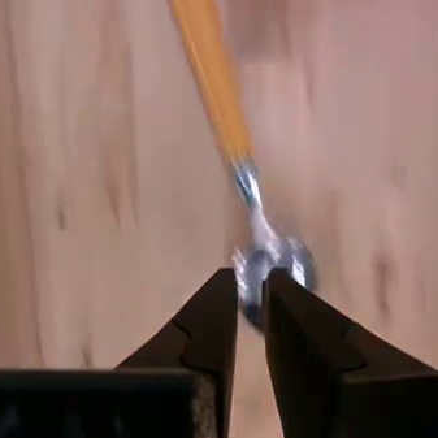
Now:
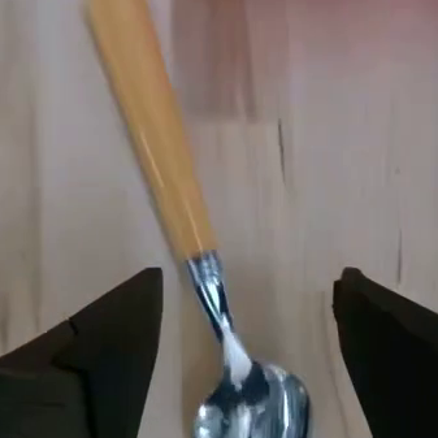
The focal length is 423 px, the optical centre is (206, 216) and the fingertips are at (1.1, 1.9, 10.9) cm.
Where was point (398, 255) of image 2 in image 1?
[400, 166]
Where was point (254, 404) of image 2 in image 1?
[272, 260]
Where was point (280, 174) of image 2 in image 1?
[306, 100]
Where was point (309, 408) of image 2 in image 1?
[315, 275]
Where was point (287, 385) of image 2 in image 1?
[300, 254]
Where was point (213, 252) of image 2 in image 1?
[249, 157]
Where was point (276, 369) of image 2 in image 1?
[292, 241]
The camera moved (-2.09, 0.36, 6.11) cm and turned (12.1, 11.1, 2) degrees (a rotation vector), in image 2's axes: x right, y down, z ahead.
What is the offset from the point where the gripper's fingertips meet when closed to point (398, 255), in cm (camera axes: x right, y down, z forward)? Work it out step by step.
Match in image 1: (400, 166)
Lens distortion: small
Corrected for the turn = (400, 166) rotated by (-12.1, -11.1, -2) degrees = (307, 251)
Shift in x = 307 - 398 = -91 px
Pixels from centre = 307 - 206 = 101 px
Depth = (focal length · move right - pixels from centre · move ahead) / shift = (423 · (-2.09) - 101 · 6.11) / (-91) = (-884.07 - 617.11) / (-91) = -1501.18 / (-91) = 16.5 cm
Right of the camera = (x - centre x) · depth / focal length = (398 - 206) · 16.5 / 423 = 7.5 cm
Down from the camera = (y - centre y) · depth / focal length = (255 - 216) · 16.5 / 423 = 1.5 cm
Offset = (right, down, depth) - fingertips = (7.5, 1.5, 16.5) - (1.1, 1.9, 10.9) = (6.4, -0.4, 5.6) cm
If I closed now, would that point be between the fingertips? no
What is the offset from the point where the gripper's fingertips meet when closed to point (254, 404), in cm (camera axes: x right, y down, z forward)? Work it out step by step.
Match in image 1: (272, 260)
Lens distortion: small
Corrected for the turn = (272, 260) rotated by (-12.1, -11.1, -2) degrees = (193, 352)
Shift in x = 193 - 254 = -61 px
Pixels from centre = 193 - 206 = -13 px
Depth = (focal length · move right - pixels from centre · move ahead) / shift = (423 · (-2.09) - (-13) · 6.11) / (-61) = (-884.07 - (-79.43)) / (-61) = -804.64 / (-61) = 13.2 cm
Right of the camera = (x - centre x) · depth / focal length = (254 - 206) · 13.2 / 423 = 1.5 cm
Down from the camera = (y - centre y) · depth / focal length = (404 - 216) · 13.2 / 423 = 5.9 cm
Offset = (right, down, depth) - fingertips = (1.5, 5.9, 13.2) - (1.1, 1.9, 10.9) = (0.4, 4.0, 2.3) cm
If I closed now, would that point be between the fingertips? no
